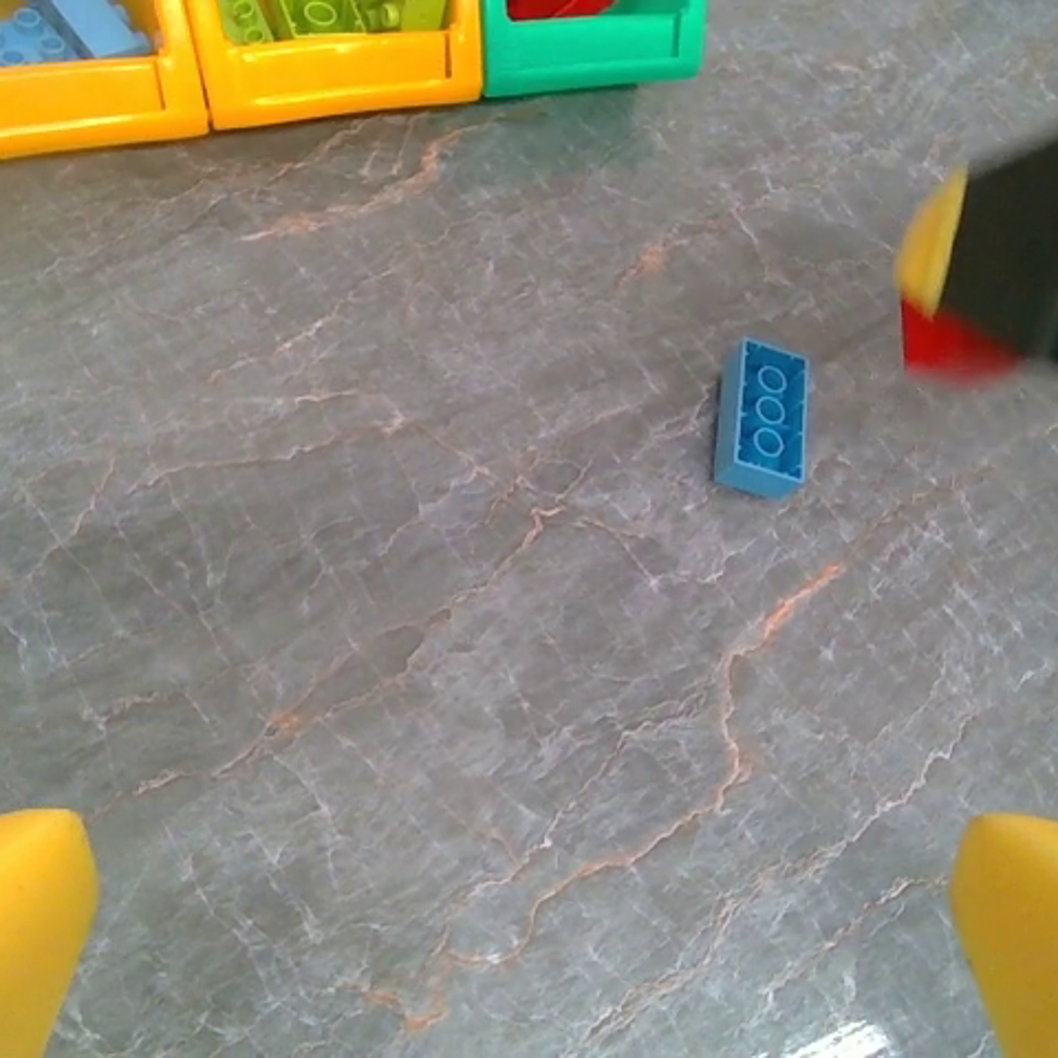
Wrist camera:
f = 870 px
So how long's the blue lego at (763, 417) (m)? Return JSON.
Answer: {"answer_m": 0.067}
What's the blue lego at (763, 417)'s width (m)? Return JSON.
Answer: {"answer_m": 0.037}
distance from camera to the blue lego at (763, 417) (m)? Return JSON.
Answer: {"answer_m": 0.374}
